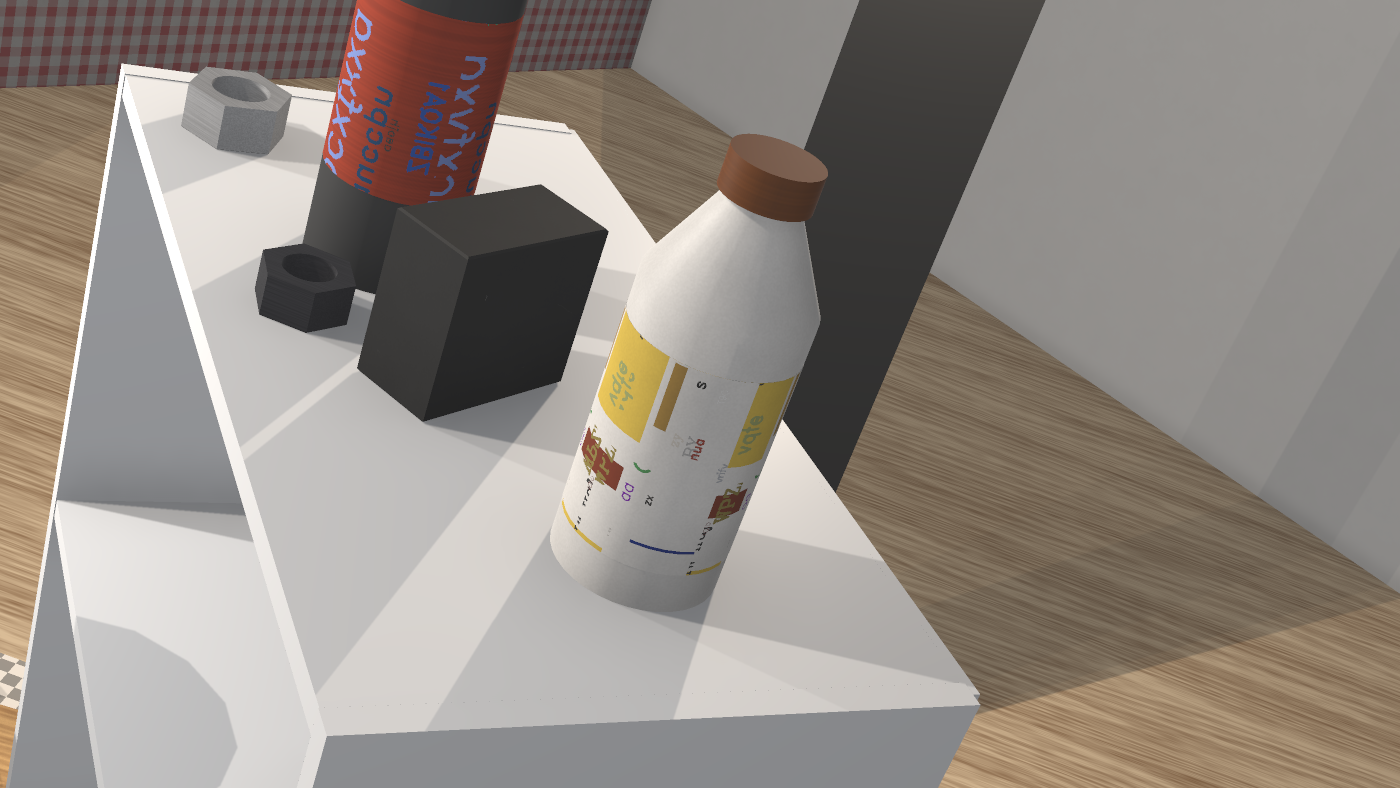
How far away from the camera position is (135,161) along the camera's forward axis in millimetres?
788

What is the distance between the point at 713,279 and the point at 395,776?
165mm

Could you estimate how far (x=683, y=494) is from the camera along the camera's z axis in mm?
526

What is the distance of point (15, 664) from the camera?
1.11m

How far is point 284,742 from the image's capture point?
78.1 cm

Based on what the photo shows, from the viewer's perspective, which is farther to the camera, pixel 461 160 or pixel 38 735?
pixel 38 735

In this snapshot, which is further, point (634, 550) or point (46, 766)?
point (46, 766)

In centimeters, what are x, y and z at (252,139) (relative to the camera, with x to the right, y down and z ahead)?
(-19.0, -10.8, 73.3)

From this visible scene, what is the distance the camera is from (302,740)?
2.578ft

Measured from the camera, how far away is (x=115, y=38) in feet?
11.52

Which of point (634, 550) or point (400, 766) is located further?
point (634, 550)

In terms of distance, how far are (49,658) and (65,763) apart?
81 mm

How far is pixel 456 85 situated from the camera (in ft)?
2.06

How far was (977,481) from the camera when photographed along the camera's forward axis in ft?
10.75

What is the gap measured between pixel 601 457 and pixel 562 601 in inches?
1.86

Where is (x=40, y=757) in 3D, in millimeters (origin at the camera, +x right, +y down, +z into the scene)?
(-368, 203, 966)

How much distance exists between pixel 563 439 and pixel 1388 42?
10.037ft
